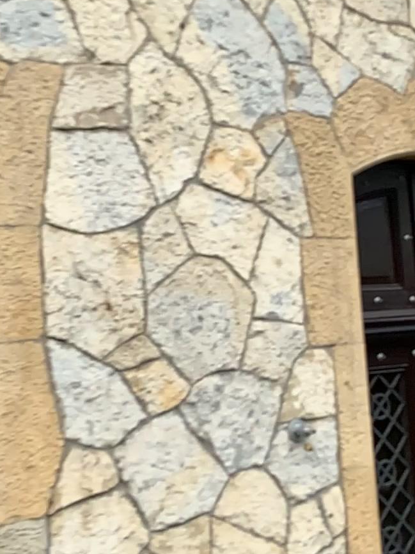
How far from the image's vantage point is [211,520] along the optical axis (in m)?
4.28

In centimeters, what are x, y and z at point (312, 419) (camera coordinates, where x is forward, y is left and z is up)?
(462, -48, -64)

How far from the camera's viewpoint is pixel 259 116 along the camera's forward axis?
4575 millimetres

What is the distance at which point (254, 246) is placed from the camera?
4.50 meters

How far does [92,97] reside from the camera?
4112 mm

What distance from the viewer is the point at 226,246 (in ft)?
14.5

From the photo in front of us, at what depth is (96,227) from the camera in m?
4.09

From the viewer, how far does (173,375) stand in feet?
13.9

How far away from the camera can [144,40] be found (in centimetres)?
426

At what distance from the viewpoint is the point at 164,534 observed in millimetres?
4150

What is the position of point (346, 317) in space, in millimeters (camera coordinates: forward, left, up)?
(4774, -656, -194)
